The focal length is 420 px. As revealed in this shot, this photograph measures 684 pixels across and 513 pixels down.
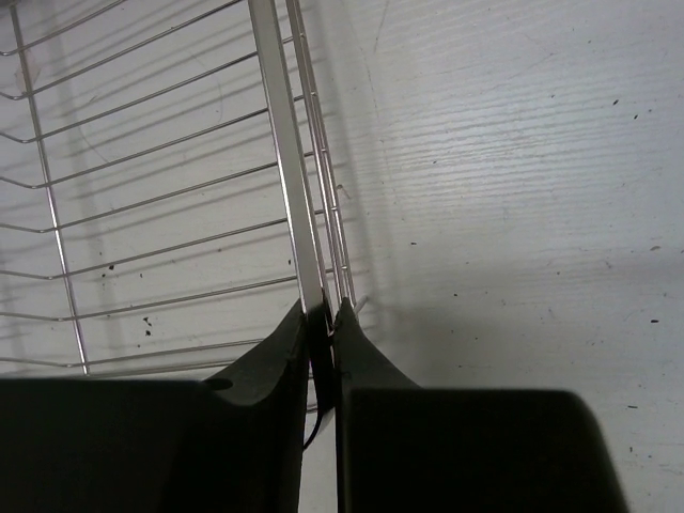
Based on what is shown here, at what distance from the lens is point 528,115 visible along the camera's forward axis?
0.197 metres

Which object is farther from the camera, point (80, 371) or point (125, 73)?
point (80, 371)

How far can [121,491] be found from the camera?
0.029m

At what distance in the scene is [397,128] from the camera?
0.714 feet

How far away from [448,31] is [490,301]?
136 millimetres

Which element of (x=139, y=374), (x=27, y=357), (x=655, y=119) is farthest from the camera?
(x=27, y=357)

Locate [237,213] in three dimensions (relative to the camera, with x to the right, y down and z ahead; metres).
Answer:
(-0.063, -0.030, 0.253)

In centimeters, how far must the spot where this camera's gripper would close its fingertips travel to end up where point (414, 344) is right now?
9.2

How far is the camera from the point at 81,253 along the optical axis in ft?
0.977

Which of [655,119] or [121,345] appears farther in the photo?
[121,345]

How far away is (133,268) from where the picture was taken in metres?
0.284

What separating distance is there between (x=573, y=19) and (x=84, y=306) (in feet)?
1.129

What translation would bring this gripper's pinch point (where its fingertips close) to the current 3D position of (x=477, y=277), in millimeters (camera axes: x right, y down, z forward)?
(75, -9, 62)

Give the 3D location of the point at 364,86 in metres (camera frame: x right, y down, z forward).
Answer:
(0.012, -0.094, 0.221)

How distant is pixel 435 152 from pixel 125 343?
24.3 cm

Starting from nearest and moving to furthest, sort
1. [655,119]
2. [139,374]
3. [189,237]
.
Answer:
[655,119], [189,237], [139,374]

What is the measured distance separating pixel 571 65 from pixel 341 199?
0.126 m

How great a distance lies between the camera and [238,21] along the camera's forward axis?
9.51 inches

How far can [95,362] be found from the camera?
0.982ft

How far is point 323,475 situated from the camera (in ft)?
0.809

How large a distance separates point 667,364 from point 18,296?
0.424m

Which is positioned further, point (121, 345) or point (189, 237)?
point (121, 345)

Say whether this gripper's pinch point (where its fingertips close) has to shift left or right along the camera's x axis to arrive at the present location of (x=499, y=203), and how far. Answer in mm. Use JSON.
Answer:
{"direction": "right", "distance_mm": 84}

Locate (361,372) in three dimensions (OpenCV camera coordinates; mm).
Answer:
(4, 22, 84)

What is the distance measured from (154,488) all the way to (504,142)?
208mm

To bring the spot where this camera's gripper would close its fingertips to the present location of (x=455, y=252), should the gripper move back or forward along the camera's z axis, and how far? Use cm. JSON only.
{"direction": "forward", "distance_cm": 6.4}

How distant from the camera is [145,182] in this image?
0.273 meters
